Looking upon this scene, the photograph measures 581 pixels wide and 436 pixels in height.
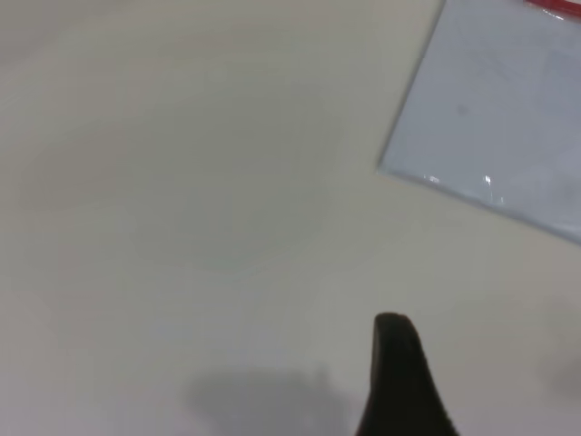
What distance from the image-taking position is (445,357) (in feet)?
1.481

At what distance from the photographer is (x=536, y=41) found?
0.531 metres

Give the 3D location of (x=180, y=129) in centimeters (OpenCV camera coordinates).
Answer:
(-10.4, -8.5, 49.9)

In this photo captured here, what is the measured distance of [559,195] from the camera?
490mm

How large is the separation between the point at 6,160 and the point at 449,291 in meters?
0.395

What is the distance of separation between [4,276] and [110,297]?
3.46 inches

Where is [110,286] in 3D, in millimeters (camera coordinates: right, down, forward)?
(-153, 51, 460)

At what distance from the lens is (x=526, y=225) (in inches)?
18.99

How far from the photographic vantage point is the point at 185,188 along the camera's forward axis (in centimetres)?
48.4

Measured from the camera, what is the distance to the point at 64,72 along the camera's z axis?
0.511 metres

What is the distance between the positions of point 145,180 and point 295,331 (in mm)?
184

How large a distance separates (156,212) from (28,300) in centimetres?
12.3

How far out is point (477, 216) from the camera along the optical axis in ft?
1.586

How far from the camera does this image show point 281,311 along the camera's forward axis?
45.8cm

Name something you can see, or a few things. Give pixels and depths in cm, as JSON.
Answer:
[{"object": "bag", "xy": [500, 109], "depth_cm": 51.1}]
